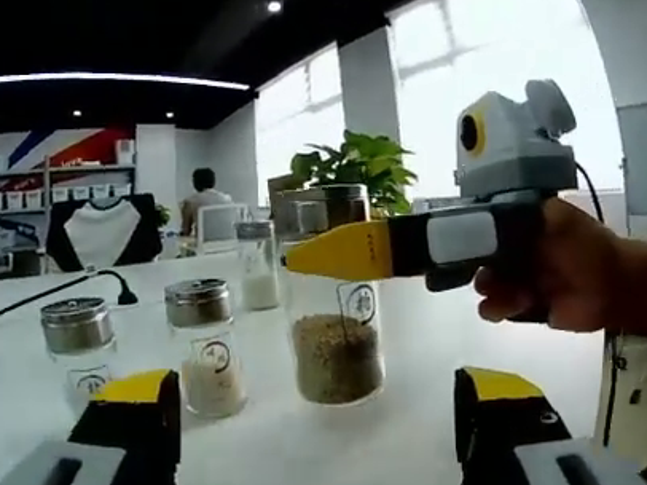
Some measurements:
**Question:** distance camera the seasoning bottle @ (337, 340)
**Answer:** 6.6in

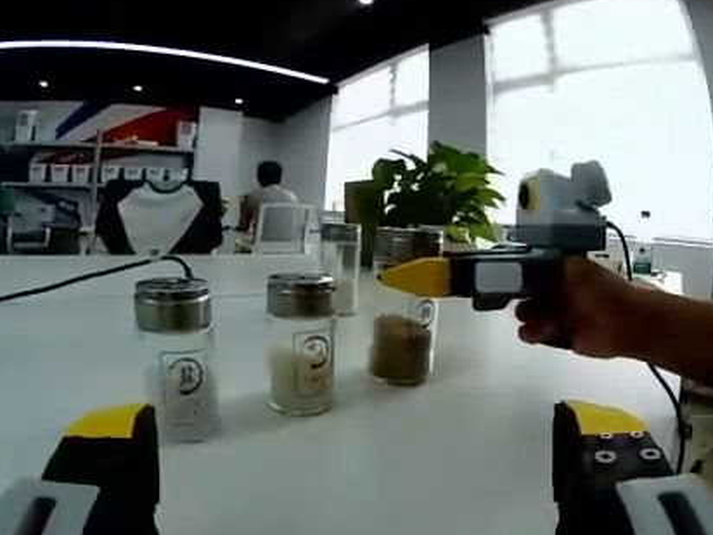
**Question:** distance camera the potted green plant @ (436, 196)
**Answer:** 36.1in

